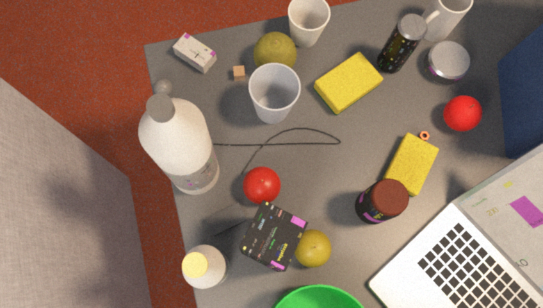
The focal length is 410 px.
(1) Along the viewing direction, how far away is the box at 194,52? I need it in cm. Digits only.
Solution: 79.8
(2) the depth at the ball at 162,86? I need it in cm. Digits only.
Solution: 77.1
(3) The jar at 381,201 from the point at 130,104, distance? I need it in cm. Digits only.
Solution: 140.8
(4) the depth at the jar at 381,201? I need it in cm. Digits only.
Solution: 64.7
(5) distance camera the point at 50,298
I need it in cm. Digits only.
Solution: 81.1
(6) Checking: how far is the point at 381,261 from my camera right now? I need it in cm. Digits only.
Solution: 73.4
